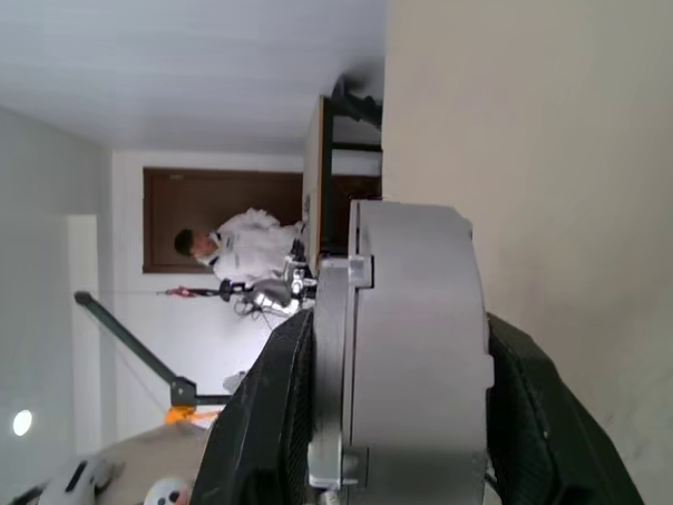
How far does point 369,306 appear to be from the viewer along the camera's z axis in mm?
77

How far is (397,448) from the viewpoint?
7.2 centimetres

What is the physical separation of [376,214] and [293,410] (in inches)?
1.76

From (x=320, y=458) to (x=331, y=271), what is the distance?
34 mm

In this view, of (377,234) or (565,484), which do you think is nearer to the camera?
(565,484)

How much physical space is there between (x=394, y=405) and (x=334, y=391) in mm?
11

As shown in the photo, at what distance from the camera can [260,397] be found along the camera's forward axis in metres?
0.07

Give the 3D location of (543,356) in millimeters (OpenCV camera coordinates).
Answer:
(36, 18, 78)

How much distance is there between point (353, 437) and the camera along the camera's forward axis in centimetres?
7.2

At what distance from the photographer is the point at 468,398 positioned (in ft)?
0.23

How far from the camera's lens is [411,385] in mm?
72

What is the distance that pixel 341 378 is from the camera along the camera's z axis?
0.08 metres

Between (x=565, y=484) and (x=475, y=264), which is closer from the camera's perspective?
(x=565, y=484)

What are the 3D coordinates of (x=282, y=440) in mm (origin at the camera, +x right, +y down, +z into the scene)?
(-8, 27, 62)

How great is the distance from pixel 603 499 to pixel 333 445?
4.1 cm

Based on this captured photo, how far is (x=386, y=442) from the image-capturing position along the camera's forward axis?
72 mm

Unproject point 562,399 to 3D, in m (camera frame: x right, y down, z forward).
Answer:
(0.035, 0.023, 0.068)

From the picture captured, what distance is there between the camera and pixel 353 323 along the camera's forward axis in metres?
0.08
